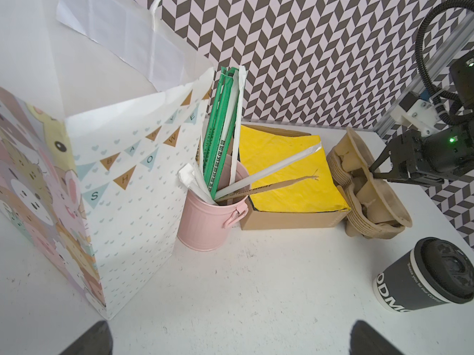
Is it untrue that the round black lid is not right of the pink cup?
yes
If the photo is flipped horizontally, on which side of the round black lid would the pink cup appear: left or right?
right
